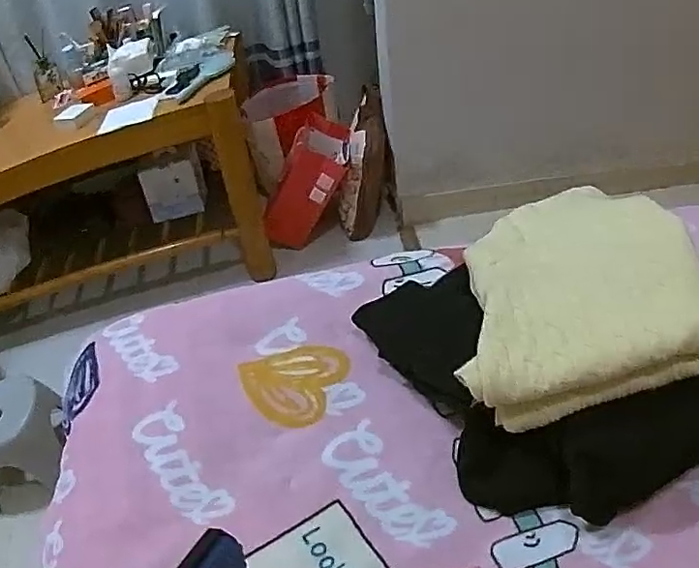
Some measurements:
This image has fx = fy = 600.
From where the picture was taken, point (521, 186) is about 1.6 m away.
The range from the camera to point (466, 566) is 0.5 m.
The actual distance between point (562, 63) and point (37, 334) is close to 1.6 m.
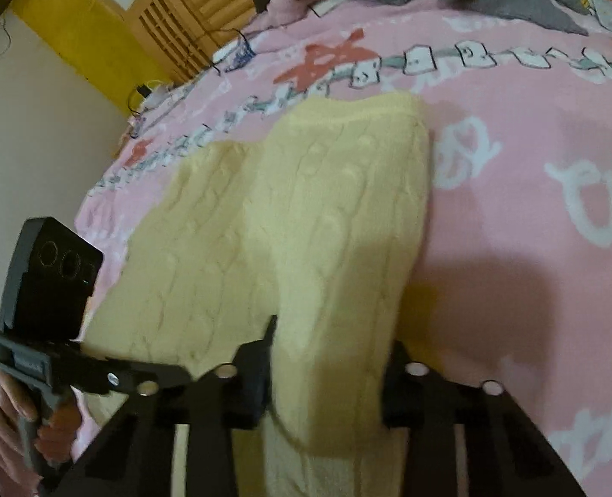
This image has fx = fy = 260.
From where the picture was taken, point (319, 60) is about 0.3 m away.
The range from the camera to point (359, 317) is 0.1 m.
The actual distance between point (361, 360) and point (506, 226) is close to 0.1 m.
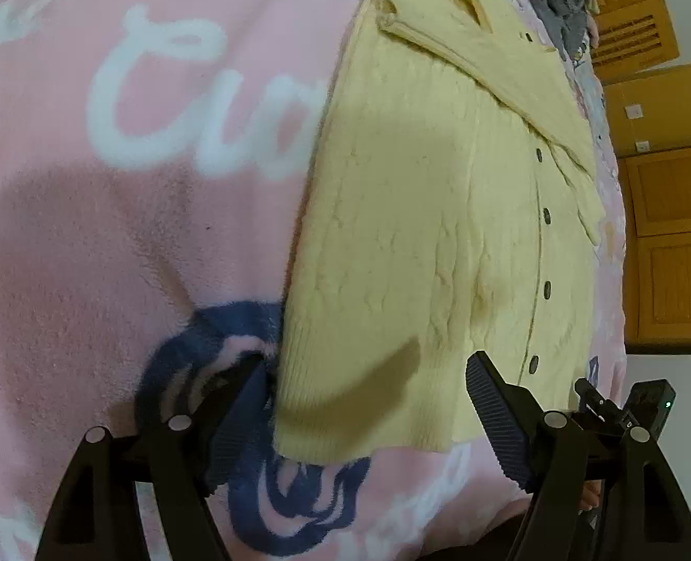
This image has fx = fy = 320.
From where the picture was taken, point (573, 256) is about 0.3 m away.
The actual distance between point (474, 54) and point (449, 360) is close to 0.2 m.
